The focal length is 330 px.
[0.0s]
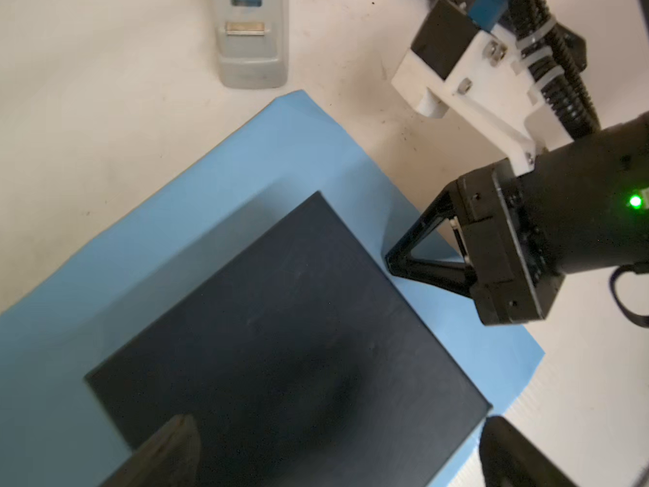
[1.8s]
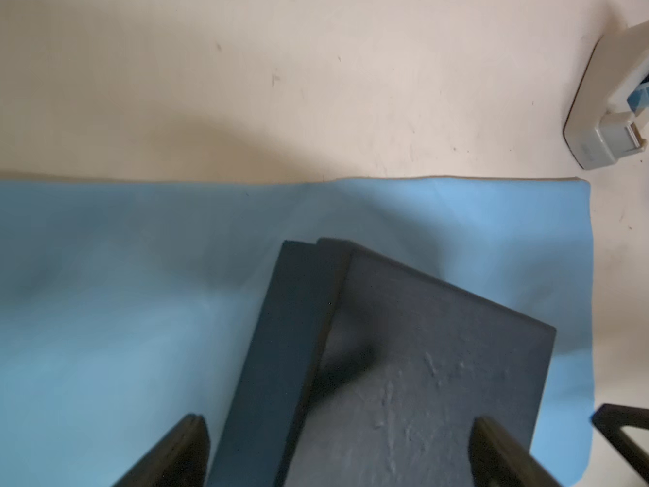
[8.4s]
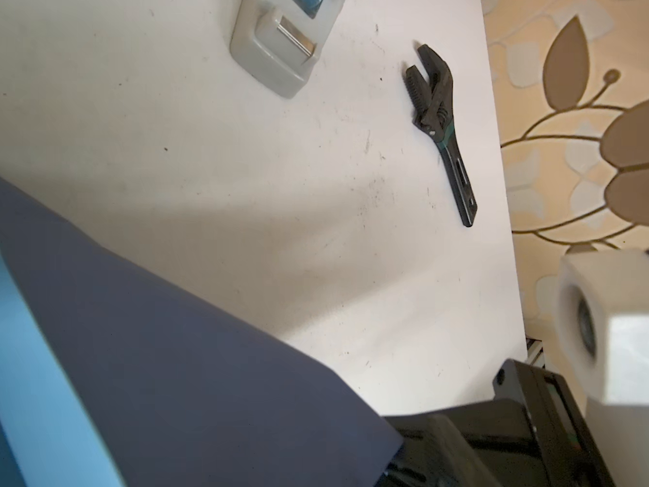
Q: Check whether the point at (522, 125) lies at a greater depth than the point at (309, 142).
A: yes
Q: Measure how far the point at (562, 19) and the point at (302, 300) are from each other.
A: 52.1 cm
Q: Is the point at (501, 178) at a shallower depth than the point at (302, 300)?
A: no
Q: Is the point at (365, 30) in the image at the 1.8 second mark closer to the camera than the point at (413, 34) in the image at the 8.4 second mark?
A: yes
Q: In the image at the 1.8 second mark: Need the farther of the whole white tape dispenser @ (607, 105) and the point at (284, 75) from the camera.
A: the whole white tape dispenser @ (607, 105)
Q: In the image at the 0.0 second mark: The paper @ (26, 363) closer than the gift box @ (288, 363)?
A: no
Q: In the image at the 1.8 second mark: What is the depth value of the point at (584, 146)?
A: 27.2 cm
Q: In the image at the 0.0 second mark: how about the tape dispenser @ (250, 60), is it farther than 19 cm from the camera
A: yes
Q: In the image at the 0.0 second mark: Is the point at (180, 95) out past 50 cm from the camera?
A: no
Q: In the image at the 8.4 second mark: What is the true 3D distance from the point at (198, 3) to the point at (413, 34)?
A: 23.5 cm
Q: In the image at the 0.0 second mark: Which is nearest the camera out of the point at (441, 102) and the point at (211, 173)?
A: the point at (441, 102)
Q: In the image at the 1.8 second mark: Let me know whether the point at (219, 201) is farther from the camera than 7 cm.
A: yes
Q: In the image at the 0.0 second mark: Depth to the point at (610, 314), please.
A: 23.7 cm
